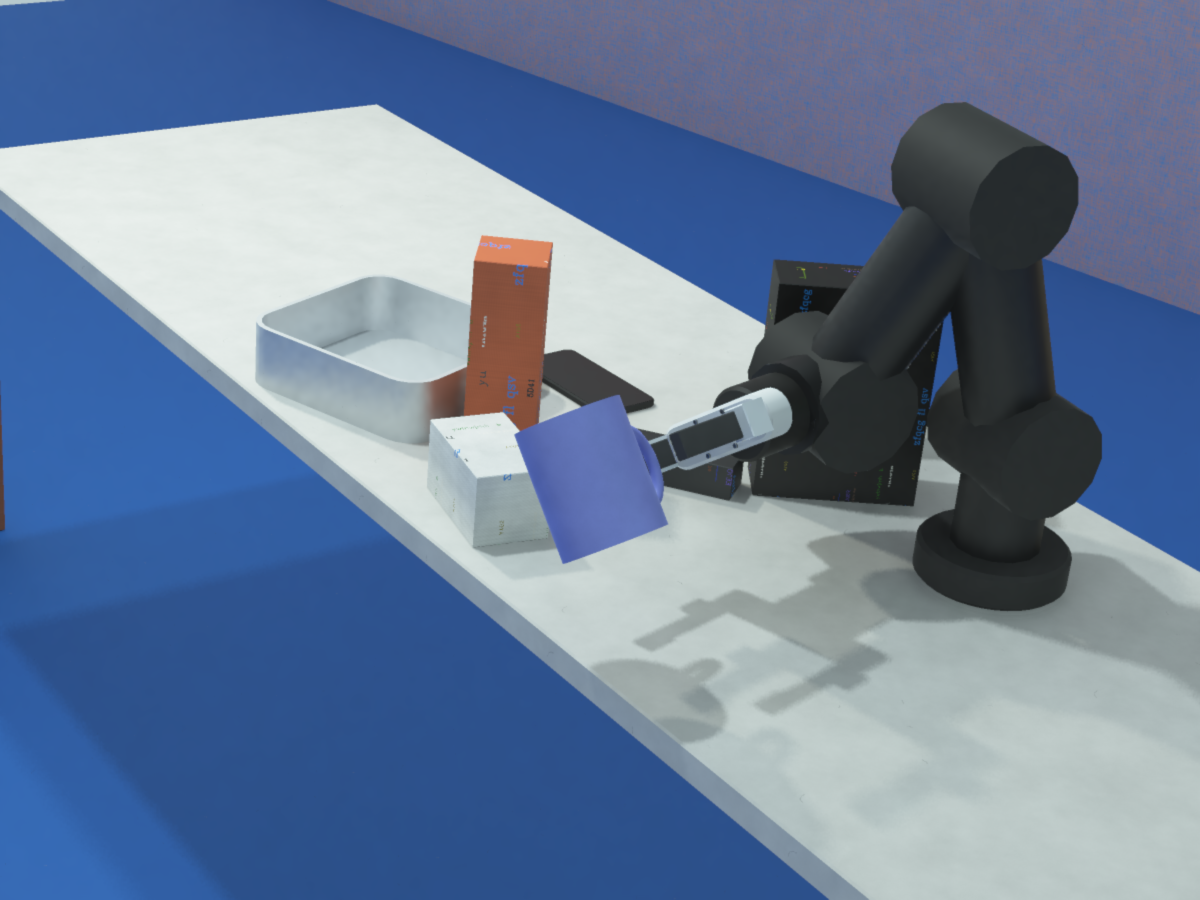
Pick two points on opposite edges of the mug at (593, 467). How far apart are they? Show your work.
Real size: about 10.9 cm
Opposite edges: (572, 411), (621, 542)
Size in pixels = sqrt((621 - 572)^2 + (542 - 411)^2) = 140 px
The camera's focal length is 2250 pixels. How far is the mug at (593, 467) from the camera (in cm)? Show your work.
Depth = focal length * real size / size in pixels = 2250 * 10.9 / 140 = 175.2 cm
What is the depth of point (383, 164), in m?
2.982
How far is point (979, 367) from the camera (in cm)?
193.6
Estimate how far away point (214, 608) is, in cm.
345.8
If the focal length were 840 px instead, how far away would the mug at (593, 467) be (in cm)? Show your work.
Depth = focal length * real size / size in pixels = 840 * 10.9 / 140 = 65.4 cm
